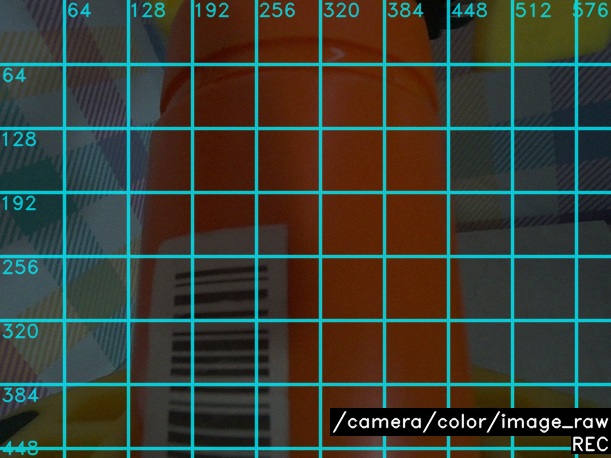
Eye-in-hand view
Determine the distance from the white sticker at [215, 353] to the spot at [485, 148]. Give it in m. 0.69 metres
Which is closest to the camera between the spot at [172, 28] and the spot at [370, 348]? the spot at [370, 348]
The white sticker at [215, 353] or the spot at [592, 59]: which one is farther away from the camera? the spot at [592, 59]
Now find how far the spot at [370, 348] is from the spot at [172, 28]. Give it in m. 0.06 metres
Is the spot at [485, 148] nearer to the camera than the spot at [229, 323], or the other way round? the spot at [229, 323]
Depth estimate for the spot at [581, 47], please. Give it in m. 0.07 metres
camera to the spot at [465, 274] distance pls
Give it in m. 0.55 metres
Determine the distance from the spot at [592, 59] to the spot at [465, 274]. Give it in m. 0.35 metres
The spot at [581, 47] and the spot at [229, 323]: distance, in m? 0.08 metres
